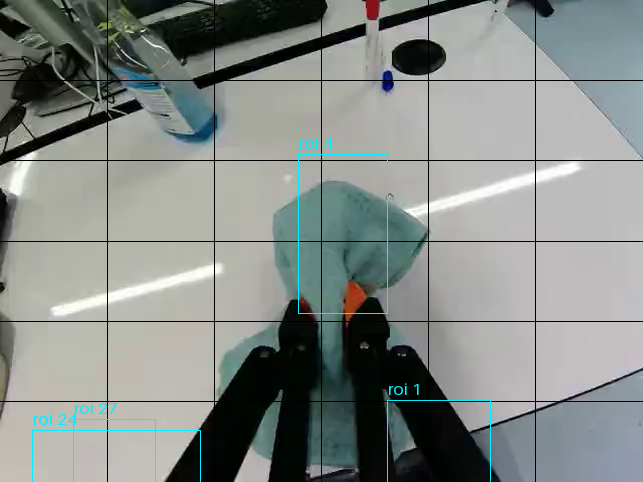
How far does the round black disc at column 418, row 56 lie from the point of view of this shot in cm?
39.5 cm
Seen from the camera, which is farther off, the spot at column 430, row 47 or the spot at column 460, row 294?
the spot at column 430, row 47
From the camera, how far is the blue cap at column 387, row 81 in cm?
37.1 cm
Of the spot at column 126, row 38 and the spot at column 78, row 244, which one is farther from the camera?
the spot at column 78, row 244
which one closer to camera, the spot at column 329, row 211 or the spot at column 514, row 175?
the spot at column 329, row 211
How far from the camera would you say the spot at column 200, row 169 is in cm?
37.2 cm
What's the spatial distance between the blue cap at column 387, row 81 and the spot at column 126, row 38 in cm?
34.3 cm
